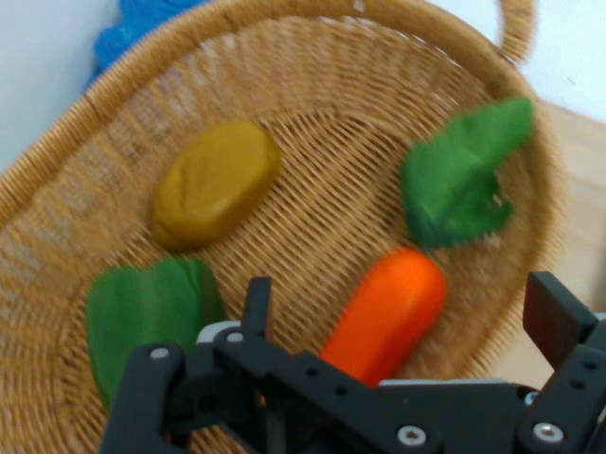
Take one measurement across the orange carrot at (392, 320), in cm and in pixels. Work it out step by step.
Actual size ≈ 4.2 cm
Edges: (353, 292), (419, 340)
Apparent size = √((419 − 353)² + (340 − 292)²) = 82 px
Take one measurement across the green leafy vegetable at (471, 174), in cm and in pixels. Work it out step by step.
Actual size ≈ 6.7 cm
Edges: (460, 116), (484, 236)
Apparent size = √((484 − 460)² + (236 − 116)²) = 122 px
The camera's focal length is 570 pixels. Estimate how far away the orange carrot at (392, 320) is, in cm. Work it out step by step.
Depth = focal length × actual size ÷ apparent size = 570 × 4.2 ÷ 82 = 29.2 cm
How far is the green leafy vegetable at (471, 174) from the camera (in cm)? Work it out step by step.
Depth = focal length × actual size ÷ apparent size = 570 × 6.7 ÷ 122 = 31.3 cm
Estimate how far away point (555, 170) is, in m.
0.288
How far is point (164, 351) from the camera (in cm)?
13.1
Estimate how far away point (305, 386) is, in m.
0.111
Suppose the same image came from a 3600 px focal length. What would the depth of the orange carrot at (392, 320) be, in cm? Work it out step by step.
Depth = focal length × actual size ÷ apparent size = 3600 × 4.2 ÷ 82 = 184.4 cm
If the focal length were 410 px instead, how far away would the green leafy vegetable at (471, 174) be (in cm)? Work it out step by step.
Depth = focal length × actual size ÷ apparent size = 410 × 6.7 ÷ 122 = 22.5 cm
